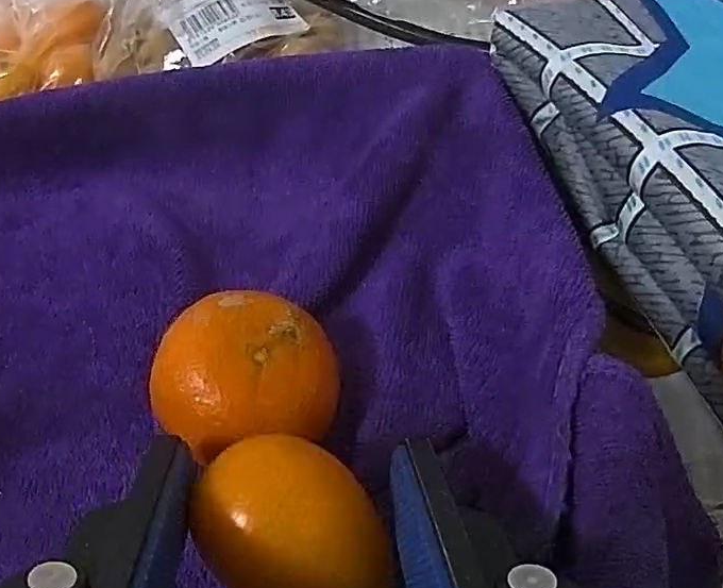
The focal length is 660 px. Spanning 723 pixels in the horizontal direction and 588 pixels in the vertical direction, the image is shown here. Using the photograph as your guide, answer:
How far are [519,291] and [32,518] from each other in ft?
0.42

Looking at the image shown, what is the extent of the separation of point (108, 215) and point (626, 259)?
0.16m

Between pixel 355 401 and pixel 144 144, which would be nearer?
pixel 355 401

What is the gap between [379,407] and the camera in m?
0.15

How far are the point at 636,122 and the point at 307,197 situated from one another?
0.10 m

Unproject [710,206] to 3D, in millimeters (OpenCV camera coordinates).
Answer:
(80, -19, 133)

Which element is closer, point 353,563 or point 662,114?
point 353,563

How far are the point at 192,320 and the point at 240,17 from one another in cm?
16.3

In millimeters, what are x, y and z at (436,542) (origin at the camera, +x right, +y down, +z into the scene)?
(11, 36, 89)

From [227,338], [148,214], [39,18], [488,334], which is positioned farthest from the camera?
[39,18]

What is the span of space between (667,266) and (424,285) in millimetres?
65

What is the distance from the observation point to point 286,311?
141 mm

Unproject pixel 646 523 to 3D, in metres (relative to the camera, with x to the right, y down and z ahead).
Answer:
(0.051, 0.040, 0.102)

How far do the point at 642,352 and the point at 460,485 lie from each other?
70 mm

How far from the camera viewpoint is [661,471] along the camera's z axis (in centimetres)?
10.9

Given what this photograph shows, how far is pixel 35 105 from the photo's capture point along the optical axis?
21.3 centimetres

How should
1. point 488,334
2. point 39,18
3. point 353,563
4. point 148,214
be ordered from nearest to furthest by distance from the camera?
point 353,563 → point 488,334 → point 148,214 → point 39,18

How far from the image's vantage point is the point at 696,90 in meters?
0.17

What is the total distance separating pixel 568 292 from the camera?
0.447 ft

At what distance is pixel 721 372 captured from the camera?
14.1cm

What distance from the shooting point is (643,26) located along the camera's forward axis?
18.9cm

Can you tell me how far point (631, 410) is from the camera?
11.5 centimetres
